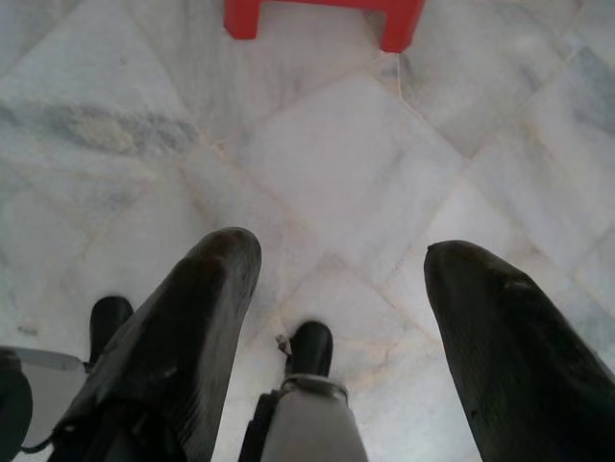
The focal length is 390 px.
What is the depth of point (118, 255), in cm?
65.2
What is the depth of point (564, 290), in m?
0.687
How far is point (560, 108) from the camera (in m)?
0.718
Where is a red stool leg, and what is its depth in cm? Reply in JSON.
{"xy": [405, 13], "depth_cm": 60.7}
